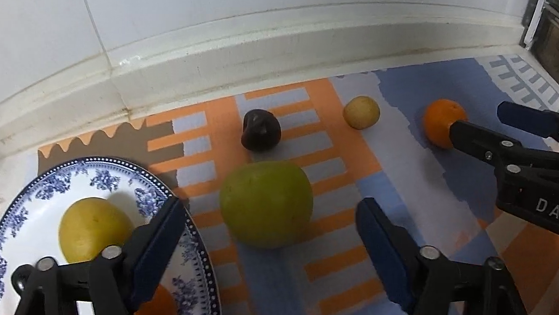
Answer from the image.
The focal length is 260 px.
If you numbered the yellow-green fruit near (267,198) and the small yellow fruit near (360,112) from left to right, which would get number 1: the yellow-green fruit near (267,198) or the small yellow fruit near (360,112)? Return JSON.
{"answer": "the yellow-green fruit"}
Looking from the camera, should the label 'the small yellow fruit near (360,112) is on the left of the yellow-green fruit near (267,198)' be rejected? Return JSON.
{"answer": "yes"}
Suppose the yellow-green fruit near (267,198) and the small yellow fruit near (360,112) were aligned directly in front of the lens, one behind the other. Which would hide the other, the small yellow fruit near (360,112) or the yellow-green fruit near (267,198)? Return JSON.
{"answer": "the yellow-green fruit"}
